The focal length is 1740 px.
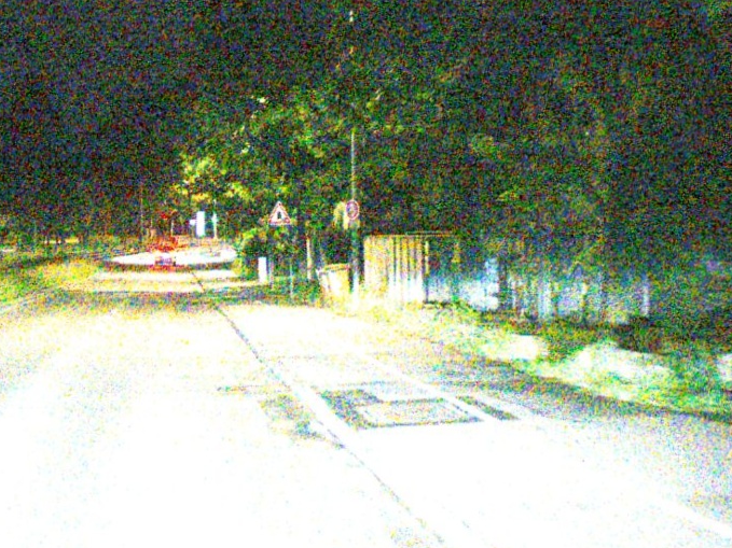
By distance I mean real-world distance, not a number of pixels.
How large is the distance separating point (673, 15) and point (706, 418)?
16.6m

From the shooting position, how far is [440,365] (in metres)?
22.2

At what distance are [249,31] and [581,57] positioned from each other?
26060mm

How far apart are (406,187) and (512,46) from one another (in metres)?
24.4

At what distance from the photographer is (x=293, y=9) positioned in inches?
2094

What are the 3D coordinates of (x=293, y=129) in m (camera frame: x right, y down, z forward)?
(-2.12, -4.04, 50.97)

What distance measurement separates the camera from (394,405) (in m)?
17.2

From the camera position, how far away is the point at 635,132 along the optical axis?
31.7 metres

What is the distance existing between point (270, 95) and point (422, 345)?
96.8 feet

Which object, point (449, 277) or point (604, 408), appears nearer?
point (604, 408)

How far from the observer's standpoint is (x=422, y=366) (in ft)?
72.6

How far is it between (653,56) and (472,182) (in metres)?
27.4

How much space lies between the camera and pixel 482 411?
53.1 feet

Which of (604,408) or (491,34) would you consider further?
(491,34)

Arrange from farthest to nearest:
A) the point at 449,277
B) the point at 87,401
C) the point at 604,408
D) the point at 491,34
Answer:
1. the point at 449,277
2. the point at 491,34
3. the point at 87,401
4. the point at 604,408

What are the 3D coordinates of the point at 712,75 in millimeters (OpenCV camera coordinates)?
(5804, -3196, 30262)

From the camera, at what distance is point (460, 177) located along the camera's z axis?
2160 inches

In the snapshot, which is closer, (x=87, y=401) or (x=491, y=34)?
(x=87, y=401)

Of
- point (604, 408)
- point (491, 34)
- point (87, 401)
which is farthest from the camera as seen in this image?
point (491, 34)

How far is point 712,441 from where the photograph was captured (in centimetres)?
1334

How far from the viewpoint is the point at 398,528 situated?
10.2 m

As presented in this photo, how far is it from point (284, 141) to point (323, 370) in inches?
1231

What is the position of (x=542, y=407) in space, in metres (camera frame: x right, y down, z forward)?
(1.61, 1.17, 16.35)
